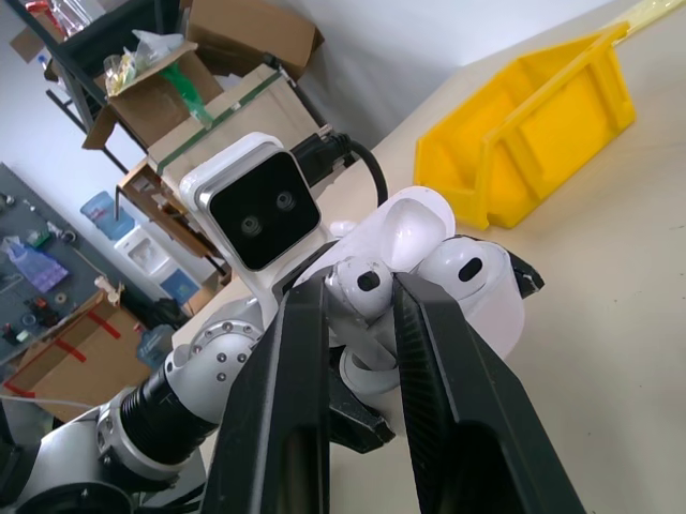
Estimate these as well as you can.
From the viewpoint of this photo, point column 376, row 386 is 11.3 cm away.
The front-to-back separation from point column 664, row 307 back to point column 586, row 45 is 12.1 cm.
From the look of it, point column 409, row 305 is 8.1 cm from the camera.
In camera coordinates, point column 462, row 321 has a depth of 7.3 cm.
The distance between the lens and point column 632, row 384 is 18.4 cm.
Point column 323, row 471 has a depth from the camera of 6.1 cm.
